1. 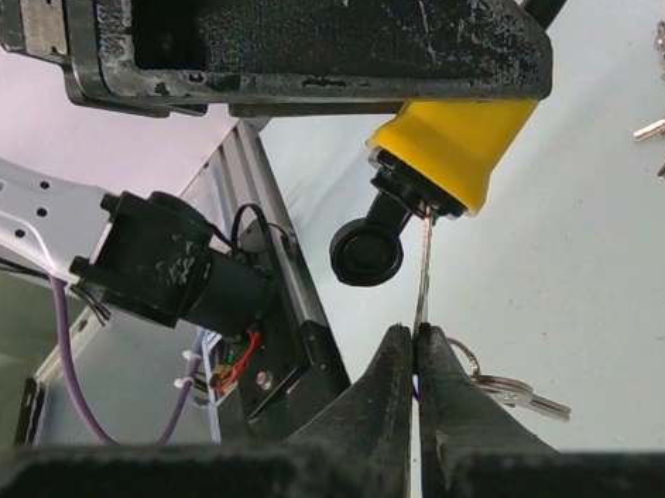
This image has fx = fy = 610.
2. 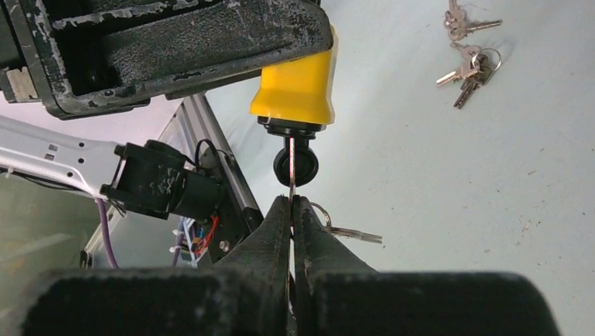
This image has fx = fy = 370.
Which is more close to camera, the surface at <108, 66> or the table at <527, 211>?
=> surface at <108, 66>
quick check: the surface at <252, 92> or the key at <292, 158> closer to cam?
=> key at <292, 158>
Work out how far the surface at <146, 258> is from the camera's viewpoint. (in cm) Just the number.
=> 63.5
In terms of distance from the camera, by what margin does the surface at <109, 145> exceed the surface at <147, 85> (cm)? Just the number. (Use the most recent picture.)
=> 30.9
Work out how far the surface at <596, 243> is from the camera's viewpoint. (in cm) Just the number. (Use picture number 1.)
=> 30.8
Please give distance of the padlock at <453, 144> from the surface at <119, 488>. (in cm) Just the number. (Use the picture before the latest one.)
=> 10.1
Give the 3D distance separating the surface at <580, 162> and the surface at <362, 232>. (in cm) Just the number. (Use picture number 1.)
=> 21.2
